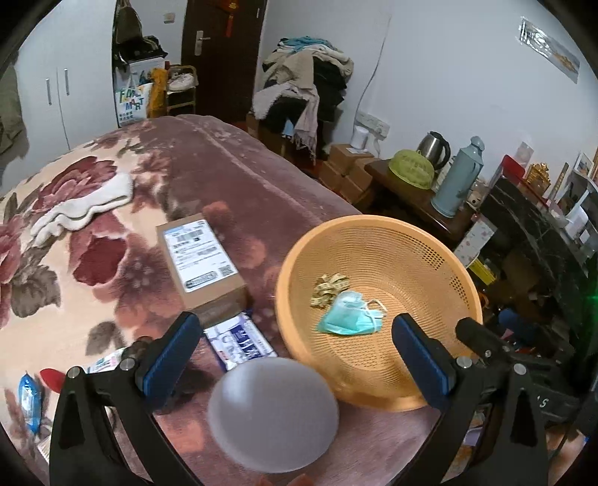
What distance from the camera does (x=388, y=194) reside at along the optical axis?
44.05 inches

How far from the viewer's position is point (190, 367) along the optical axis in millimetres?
258

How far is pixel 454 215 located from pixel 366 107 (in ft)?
3.182

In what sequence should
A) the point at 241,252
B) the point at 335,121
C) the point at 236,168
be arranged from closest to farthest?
the point at 241,252 < the point at 236,168 < the point at 335,121

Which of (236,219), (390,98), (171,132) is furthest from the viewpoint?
(390,98)

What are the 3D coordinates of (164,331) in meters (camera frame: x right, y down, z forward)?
(-0.195, 0.119, 0.280)

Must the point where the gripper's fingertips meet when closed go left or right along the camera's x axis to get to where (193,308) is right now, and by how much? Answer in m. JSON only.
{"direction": "left", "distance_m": 0.125}

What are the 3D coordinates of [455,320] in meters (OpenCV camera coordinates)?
(0.228, 0.103, 0.266)

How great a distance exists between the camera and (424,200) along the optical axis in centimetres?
87.5

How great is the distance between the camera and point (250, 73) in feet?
6.082

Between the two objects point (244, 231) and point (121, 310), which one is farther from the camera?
point (244, 231)

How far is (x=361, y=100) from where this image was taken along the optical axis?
1.305m

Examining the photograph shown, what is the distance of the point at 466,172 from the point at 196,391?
1003 millimetres

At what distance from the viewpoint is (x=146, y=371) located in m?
0.062

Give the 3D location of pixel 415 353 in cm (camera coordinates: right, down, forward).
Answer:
(5.1, 4.5, 8.4)

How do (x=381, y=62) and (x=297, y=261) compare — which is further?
(x=381, y=62)

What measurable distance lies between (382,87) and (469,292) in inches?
57.30

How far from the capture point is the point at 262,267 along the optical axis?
38.8cm

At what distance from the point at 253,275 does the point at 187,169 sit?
36.5cm

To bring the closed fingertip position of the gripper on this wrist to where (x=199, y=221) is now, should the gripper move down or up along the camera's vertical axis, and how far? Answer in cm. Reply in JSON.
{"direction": "up", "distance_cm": 8.3}

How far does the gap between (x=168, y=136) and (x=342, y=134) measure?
1300mm

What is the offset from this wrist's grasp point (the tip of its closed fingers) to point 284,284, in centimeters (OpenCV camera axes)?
(-1.5, 0.5, 13.0)

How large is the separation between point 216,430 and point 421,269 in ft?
1.155

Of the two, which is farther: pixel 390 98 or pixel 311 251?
pixel 390 98

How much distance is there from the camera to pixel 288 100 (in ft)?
4.105

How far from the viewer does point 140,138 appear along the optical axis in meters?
0.662

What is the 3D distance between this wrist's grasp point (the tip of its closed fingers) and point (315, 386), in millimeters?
72
